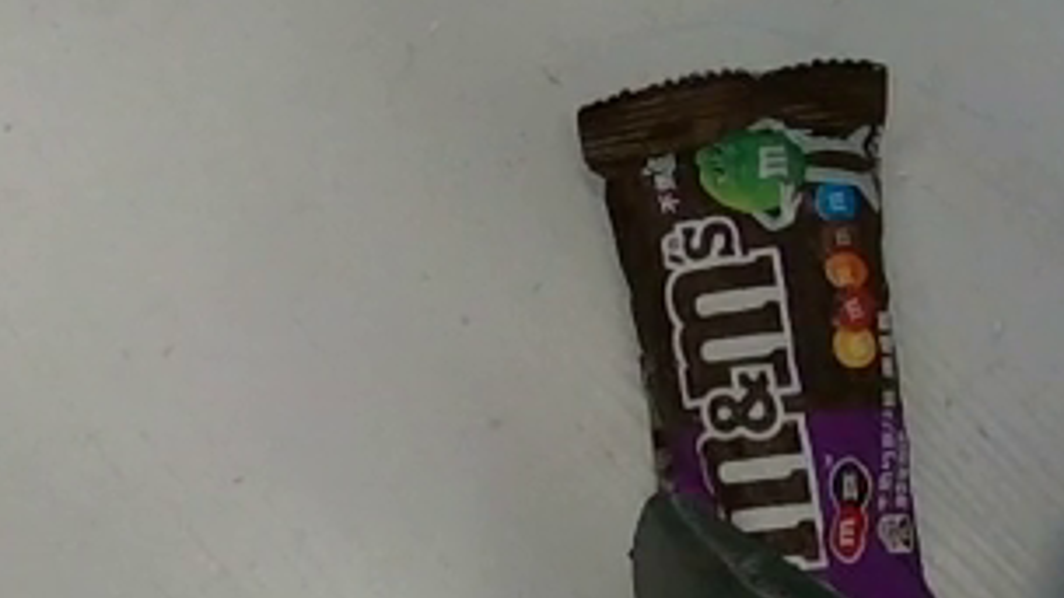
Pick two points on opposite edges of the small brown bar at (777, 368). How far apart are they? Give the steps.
Real size ≈ 4.8 cm
Edge pixels: (646, 384), (893, 355)
Size in pixels = √((893 − 646)² + (384 − 355)²) = 249 px
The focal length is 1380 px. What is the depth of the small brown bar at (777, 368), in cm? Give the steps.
Depth = focal length × real size / size in pixels = 1380 × 4.8 / 249 = 26.6 cm
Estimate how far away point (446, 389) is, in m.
0.301
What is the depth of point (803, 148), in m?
0.275
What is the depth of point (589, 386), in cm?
29.4
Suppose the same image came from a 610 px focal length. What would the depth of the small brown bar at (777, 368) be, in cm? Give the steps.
Depth = focal length × real size / size in pixels = 610 × 4.8 / 249 = 11.8 cm
